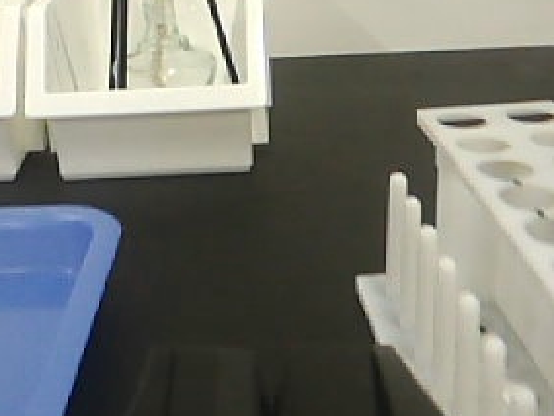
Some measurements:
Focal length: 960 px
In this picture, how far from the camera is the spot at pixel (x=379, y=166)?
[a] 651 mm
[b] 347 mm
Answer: a
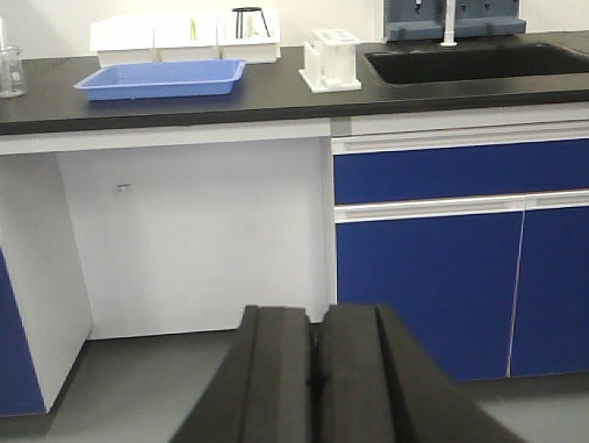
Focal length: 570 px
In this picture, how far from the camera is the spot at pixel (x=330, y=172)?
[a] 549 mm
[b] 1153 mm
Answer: b
